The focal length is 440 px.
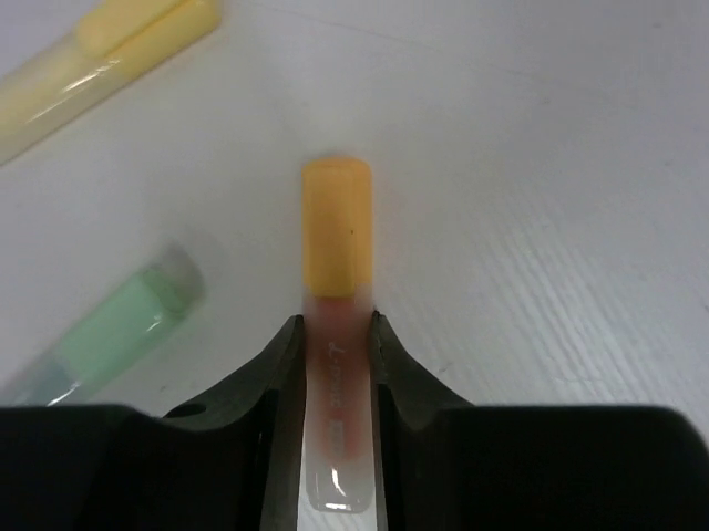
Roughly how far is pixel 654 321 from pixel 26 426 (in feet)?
0.526

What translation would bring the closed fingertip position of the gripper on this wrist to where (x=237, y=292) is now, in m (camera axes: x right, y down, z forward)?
(-0.037, -0.011, 0.007)

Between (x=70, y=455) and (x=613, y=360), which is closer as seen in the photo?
(x=70, y=455)

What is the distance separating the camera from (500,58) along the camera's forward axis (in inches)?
5.53

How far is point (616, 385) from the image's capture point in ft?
0.464

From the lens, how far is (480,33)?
5.54 inches

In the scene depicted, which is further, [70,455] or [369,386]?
[369,386]

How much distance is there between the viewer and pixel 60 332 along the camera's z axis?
0.166 metres

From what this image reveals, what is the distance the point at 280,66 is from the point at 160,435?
138 millimetres

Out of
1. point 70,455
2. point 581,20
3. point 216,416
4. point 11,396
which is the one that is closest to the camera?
point 70,455

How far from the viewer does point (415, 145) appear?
5.72 inches

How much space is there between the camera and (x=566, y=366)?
143 mm

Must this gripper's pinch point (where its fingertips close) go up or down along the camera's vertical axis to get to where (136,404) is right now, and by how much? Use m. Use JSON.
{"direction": "down", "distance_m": 0.032}

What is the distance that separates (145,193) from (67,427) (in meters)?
0.142

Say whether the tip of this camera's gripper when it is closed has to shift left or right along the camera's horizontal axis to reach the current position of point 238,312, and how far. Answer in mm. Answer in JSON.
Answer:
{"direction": "left", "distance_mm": 37}

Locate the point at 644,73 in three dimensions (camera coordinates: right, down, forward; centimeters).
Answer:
(9.0, -6.1, 13.5)

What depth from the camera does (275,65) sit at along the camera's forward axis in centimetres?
15.0

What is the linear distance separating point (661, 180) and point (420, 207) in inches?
2.99

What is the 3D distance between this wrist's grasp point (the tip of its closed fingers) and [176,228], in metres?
0.069

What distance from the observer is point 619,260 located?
0.139 metres

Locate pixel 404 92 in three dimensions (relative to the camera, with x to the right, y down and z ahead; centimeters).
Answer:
(1.6, -5.9, 14.5)

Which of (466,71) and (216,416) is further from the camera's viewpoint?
(466,71)

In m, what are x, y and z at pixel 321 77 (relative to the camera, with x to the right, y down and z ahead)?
(-0.012, -0.065, 0.148)

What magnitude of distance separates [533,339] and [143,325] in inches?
5.16

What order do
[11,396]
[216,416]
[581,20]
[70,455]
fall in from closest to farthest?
[70,455]
[216,416]
[581,20]
[11,396]

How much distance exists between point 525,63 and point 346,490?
0.499ft

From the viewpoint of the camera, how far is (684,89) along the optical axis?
134mm
